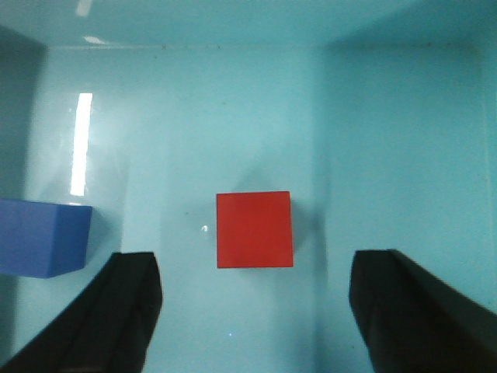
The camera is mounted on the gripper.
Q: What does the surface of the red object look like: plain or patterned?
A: It looks plain, with a solid red colour and no obvious markings.
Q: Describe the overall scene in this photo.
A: The camera looks down into a pale blue, bin-like space with a red cube near the middle. A blue block is partly visible at the left edge, and a bright white streak shows above it. Two dark gripper fingers reach in from the bottom corners.
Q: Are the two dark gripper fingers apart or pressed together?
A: Apart, with a gap between them
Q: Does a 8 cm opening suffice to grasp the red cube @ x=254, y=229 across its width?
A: yes
